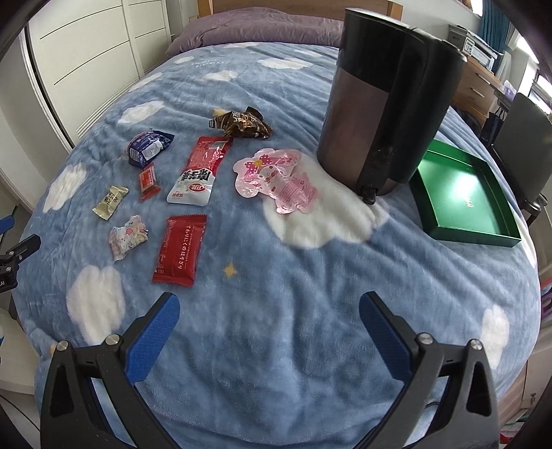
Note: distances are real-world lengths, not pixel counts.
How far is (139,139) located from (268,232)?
0.283 m

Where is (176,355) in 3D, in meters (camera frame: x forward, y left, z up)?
(0.180, 0.098, -0.130)

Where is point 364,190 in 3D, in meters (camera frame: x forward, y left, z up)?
(0.262, -0.128, 0.056)

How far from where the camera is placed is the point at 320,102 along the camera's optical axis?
0.392 m

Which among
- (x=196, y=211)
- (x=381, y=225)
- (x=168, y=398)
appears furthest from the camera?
(x=196, y=211)

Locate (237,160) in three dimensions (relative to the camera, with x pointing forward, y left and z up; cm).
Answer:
(29.8, 4.7, 10.4)

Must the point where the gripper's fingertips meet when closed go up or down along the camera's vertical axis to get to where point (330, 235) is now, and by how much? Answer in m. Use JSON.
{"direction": "up", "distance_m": 0.032}

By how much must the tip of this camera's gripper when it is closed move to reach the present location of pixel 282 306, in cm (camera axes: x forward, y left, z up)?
(7.3, -1.2, -3.8)

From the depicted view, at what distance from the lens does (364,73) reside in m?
0.151

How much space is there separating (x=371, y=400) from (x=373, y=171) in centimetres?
26.6

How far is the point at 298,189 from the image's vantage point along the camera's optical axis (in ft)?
0.887

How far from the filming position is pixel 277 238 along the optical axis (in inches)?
9.47

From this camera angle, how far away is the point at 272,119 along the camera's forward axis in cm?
34.4

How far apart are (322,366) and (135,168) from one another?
40.1 cm

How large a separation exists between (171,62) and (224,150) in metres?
0.895

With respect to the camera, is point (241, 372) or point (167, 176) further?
point (167, 176)

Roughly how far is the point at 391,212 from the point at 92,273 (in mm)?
424

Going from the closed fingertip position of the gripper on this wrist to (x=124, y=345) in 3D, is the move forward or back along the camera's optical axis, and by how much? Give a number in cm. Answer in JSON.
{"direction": "back", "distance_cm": 7.0}

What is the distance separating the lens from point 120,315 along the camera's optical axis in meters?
0.198

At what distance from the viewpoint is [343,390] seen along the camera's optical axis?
0.161 m

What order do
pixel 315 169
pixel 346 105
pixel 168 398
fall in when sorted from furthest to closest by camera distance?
pixel 315 169 → pixel 346 105 → pixel 168 398

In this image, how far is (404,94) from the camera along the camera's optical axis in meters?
0.138

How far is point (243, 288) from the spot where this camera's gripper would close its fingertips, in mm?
92

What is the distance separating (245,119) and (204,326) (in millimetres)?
292

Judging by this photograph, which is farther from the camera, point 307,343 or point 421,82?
point 307,343

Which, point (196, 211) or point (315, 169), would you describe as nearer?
point (196, 211)

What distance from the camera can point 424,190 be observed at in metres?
0.244
